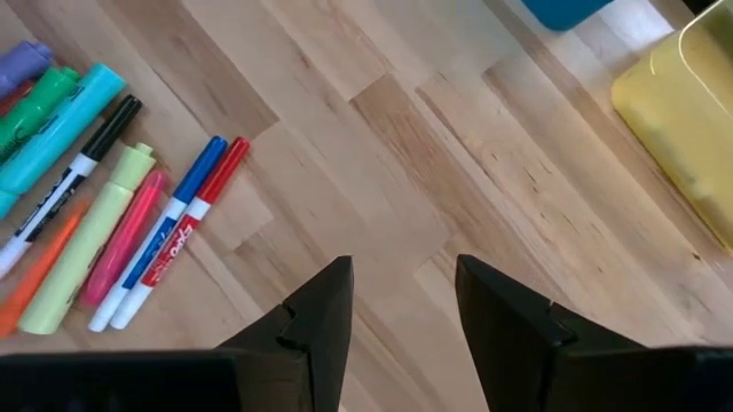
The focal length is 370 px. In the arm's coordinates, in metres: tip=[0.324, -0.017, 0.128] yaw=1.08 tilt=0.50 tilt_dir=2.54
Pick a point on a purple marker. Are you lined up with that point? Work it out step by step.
Purple marker: pixel (26, 58)
Going straight down, the gripper lands at: (373, 263)
Gap right in the picture ≈ -0.217 m
Gap up in the picture ≈ 0.127 m
Picture right, in the arm's axes = (cos(yaw), sin(yaw)) = (cos(1.08), sin(1.08)) = (0.471, 0.882)
Picture up, in the arm's axes = (-sin(yaw), cos(yaw)) = (-0.882, 0.471)
Move = gap right × picture right + gap up × picture up = -0.217 × (0.471, 0.882) + 0.127 × (-0.882, 0.471) = (-0.214, -0.132) m
Goal = tip + move = (0.324, -0.017) + (-0.214, -0.132) = (0.110, -0.149) m
Distance to move = √((-0.214)² + (-0.132)²) = 0.251 m
Lined up (within 0.02 m)? 0.251 ≥ 0.02, so no
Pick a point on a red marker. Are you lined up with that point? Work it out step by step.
Red marker: pixel (220, 176)
Going straight down, the gripper lands at: (373, 263)
Gap right in the picture ≈ -0.100 m
Gap up in the picture ≈ 0.055 m
Picture right, in the arm's axes = (cos(yaw), sin(yaw)) = (cos(1.08), sin(1.08)) = (0.471, 0.882)
Picture up, in the arm's axes = (-sin(yaw), cos(yaw)) = (-0.882, 0.471)
Move = gap right × picture right + gap up × picture up = -0.100 × (0.471, 0.882) + 0.055 × (-0.882, 0.471) = (-0.096, -0.062) m
Goal = tip + move = (0.324, -0.017) + (-0.096, -0.062) = (0.228, -0.079) m
Distance to move = √((-0.096)² + (-0.062)²) = 0.114 m
Lined up (within 0.02 m)? 0.114 ≥ 0.02, so no
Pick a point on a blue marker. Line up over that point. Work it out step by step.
Blue marker: pixel (212, 153)
Going straight down, the gripper lands at: (373, 263)
Gap right in the picture ≈ -0.104 m
Gap up in the picture ≈ 0.070 m
Picture right, in the arm's axes = (cos(yaw), sin(yaw)) = (cos(1.08), sin(1.08)) = (0.471, 0.882)
Picture up, in the arm's axes = (-sin(yaw), cos(yaw)) = (-0.882, 0.471)
Move = gap right × picture right + gap up × picture up = -0.104 × (0.471, 0.882) + 0.070 × (-0.882, 0.471) = (-0.111, -0.059) m
Goal = tip + move = (0.324, -0.017) + (-0.111, -0.059) = (0.213, -0.076) m
Distance to move = √((-0.111)² + (-0.059)²) = 0.126 m
Lined up before moving (within 0.02 m)? 0.126 ≥ 0.02, so no
